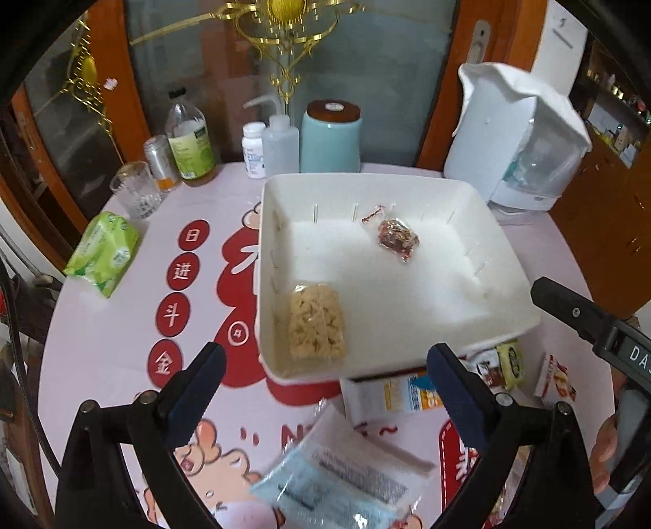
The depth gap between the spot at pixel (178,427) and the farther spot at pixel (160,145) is 0.27m.
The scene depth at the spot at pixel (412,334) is 0.29m.
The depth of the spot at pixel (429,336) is 0.29m.
